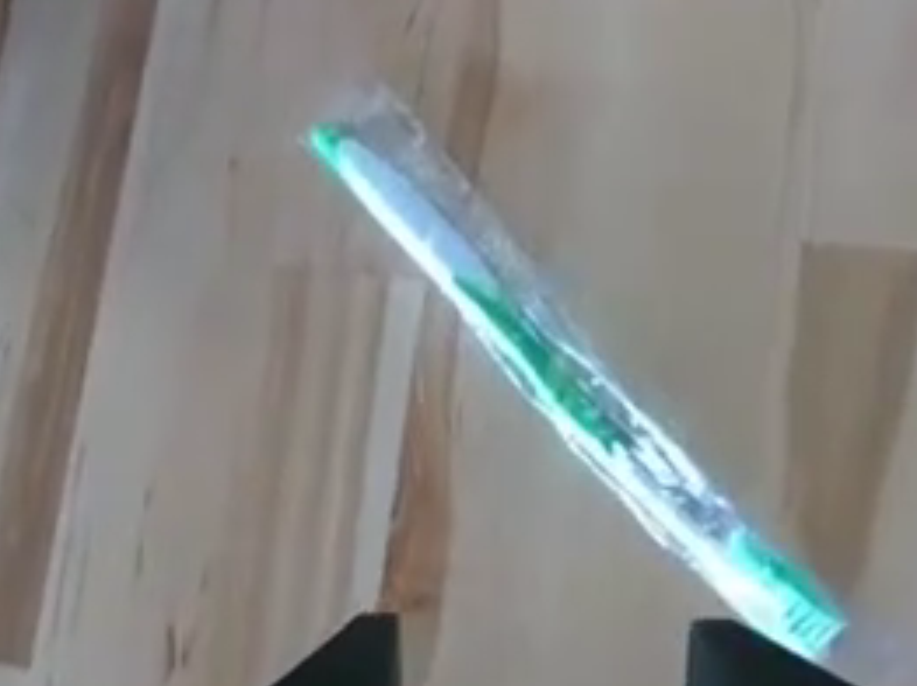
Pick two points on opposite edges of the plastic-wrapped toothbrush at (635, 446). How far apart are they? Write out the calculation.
Physical size ~ 18.3 cm
Edges: (345, 116), (823, 660)
Size in pixels = sqrt((823 - 345)**2 + (660 - 116)**2) = 724 px
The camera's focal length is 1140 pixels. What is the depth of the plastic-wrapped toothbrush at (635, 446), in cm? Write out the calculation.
Distance from the camera = focal length * physical size / size in pixels = 1140 * 18.3 / 724 = 28.8 cm
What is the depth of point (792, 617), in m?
0.253
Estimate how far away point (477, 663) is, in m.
0.276
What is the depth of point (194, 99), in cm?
31.2
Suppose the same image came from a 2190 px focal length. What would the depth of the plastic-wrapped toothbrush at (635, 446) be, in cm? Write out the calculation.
Distance from the camera = focal length * physical size / size in pixels = 2190 * 18.3 / 724 = 55.4 cm
